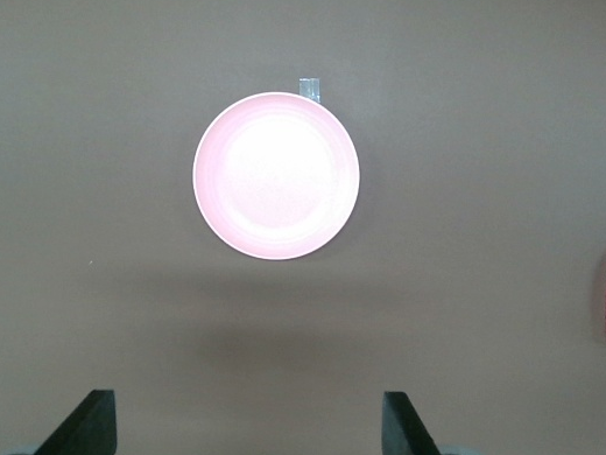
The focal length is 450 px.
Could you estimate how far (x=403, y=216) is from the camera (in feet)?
1.879

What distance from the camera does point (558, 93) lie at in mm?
559

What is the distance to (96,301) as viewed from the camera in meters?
0.574

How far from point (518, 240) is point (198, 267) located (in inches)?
15.97

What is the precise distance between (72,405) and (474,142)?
625 mm

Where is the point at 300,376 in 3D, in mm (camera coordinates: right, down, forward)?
(-4, 196, 595)

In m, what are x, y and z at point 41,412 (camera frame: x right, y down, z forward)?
(-0.357, 0.252, 0.592)

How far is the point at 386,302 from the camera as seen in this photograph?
586mm

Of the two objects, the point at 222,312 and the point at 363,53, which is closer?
the point at 363,53

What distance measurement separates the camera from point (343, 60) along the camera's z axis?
547mm

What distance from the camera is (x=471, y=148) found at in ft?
1.853

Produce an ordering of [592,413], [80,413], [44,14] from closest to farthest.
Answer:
[80,413], [44,14], [592,413]

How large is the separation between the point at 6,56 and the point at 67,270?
10.74 inches

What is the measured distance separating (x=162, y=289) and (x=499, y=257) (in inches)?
17.02

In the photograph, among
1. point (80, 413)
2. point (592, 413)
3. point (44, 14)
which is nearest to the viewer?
point (80, 413)

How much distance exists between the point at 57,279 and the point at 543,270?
62.5 centimetres

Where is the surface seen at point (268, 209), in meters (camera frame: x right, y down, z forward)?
(-0.043, -0.022, 0.560)

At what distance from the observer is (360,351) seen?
59.3cm

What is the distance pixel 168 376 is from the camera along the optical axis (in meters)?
0.590

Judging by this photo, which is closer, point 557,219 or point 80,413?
point 80,413

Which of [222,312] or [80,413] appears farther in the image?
[222,312]

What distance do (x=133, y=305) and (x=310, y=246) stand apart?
24.4 centimetres

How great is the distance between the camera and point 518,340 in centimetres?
59.8
